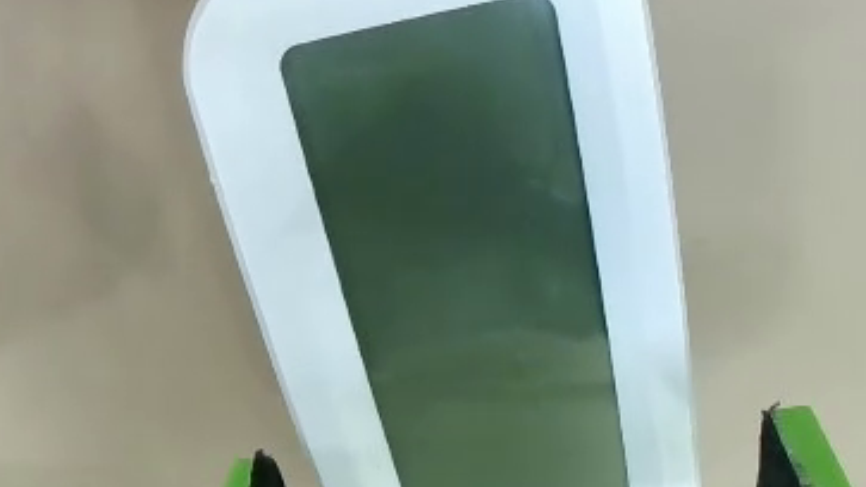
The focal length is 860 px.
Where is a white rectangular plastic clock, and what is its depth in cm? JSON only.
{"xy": [428, 111], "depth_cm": 12.4}
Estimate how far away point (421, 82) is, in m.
0.123
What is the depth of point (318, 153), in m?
0.125
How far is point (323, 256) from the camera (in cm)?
13.1
